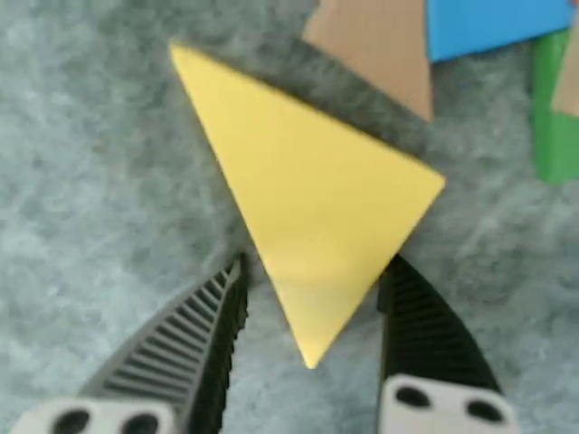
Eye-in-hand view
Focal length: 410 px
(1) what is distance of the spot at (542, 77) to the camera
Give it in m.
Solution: About 0.098 meters
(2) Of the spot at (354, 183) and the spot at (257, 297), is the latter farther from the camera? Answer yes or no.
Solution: Yes
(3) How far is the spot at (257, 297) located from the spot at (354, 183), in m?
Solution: About 0.049 meters
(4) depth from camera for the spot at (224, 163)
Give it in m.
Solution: About 0.101 meters
